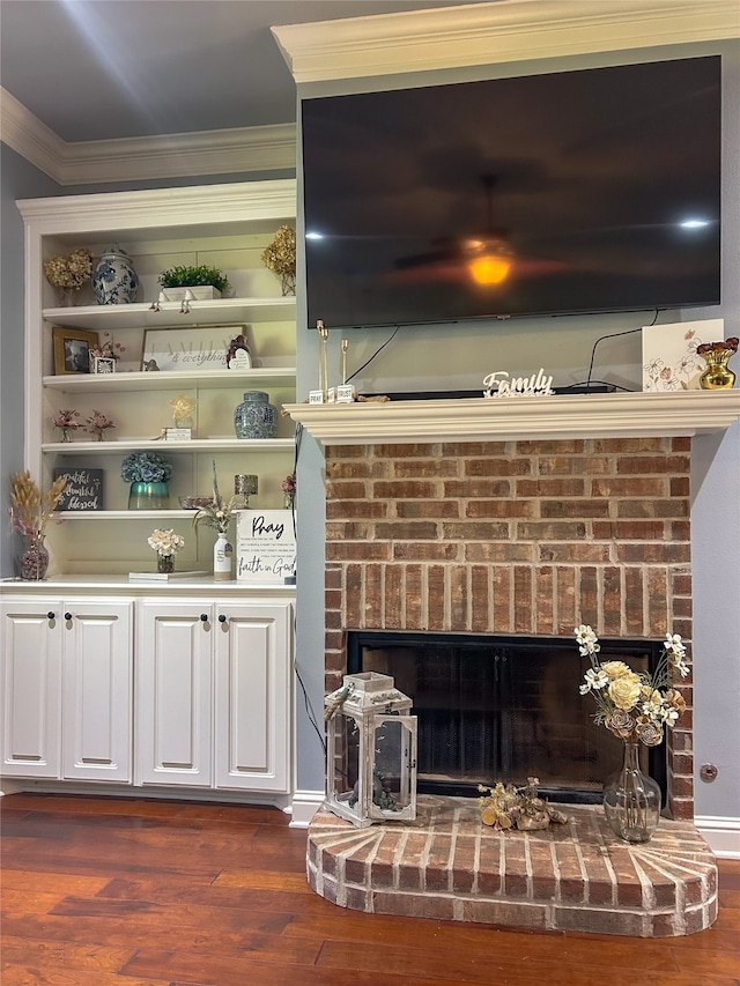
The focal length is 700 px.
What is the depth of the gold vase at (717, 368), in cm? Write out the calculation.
Opposite edges: (717, 351), (717, 390)
Actual size: about 12.0 cm
Size in pixels = 390 - 351 = 39 px
Depth = focal length * actual size / size in pixels = 700 * 12.0 / 39 = 215.4 cm
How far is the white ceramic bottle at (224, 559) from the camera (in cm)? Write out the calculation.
Opposite edges: (223, 532), (223, 580)
Actual size: about 19.7 cm
Size in pixels = 580 - 532 = 48 px
Depth = focal length * actual size / size in pixels = 700 * 19.7 / 48 = 287.3 cm
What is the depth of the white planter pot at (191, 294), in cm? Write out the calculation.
Opposite edges: (159, 296), (221, 293)
Actual size: about 26.7 cm
Size in pixels = sqrt((221 - 159)^2 + (296 - 293)^2) = 62 px
Depth = focal length * actual size / size in pixels = 700 * 26.7 / 62 = 301.5 cm
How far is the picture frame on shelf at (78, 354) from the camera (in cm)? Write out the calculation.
Opposite edges: (75, 328), (75, 374)
Actual size: about 21.1 cm
Size in pixels = 374 - 328 = 46 px
Depth = focal length * actual size / size in pixels = 700 * 21.1 / 46 = 321.1 cm
